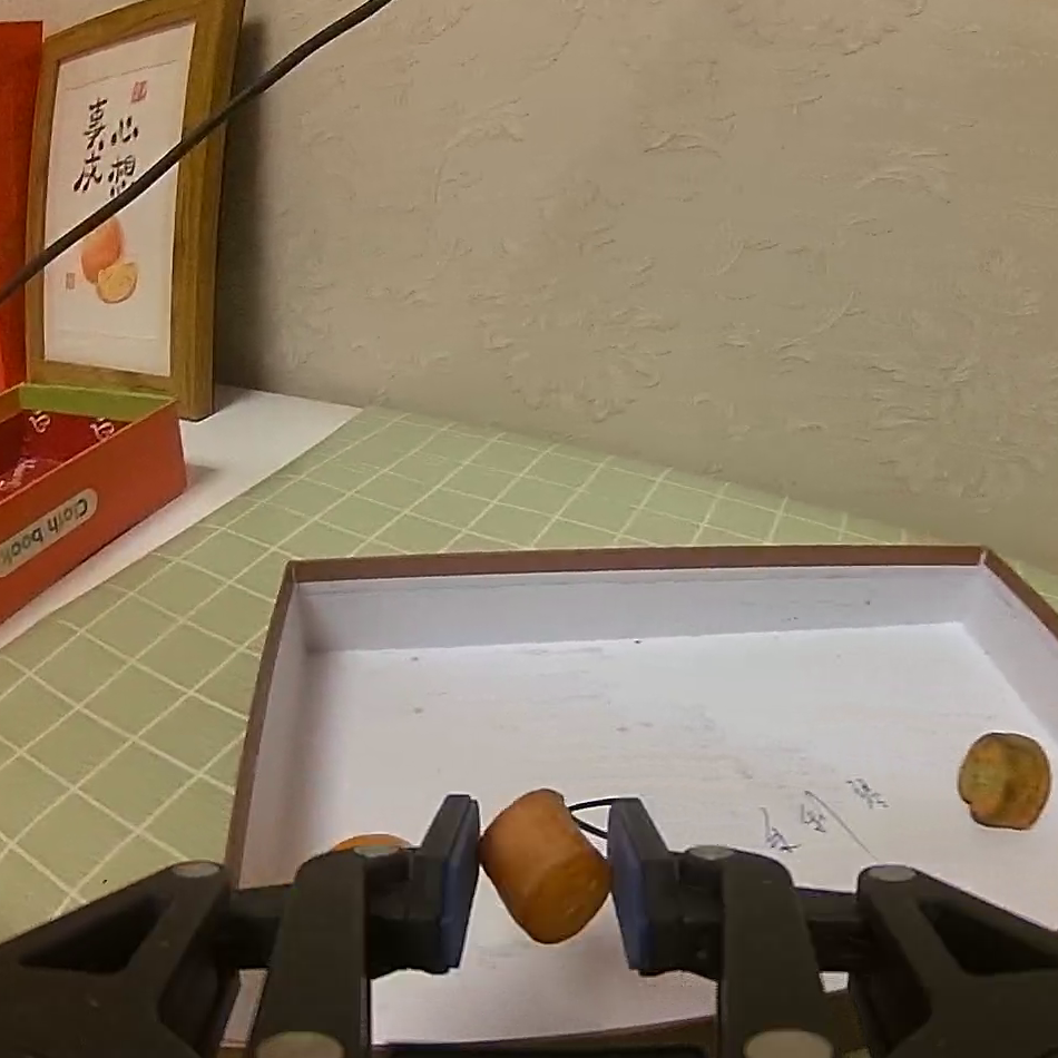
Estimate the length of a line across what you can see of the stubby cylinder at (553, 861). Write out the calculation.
Actual size ~ 1.8 cm
Edge pixels: (500, 897), (586, 840)
Apparent size = sqrt((586 - 500)**2 + (897 - 840)**2) = 103 px
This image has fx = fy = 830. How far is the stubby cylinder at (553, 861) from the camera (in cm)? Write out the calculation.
Distance from the camera = focal length * actual size / apparent size = 830 * 1.8 / 103 = 14.5 cm
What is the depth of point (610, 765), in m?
0.30
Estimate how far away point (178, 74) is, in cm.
47.1
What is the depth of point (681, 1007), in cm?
21.7
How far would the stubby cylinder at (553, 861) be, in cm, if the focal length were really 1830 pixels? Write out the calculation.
Distance from the camera = focal length * actual size / apparent size = 1830 * 1.8 / 103 = 32.0 cm
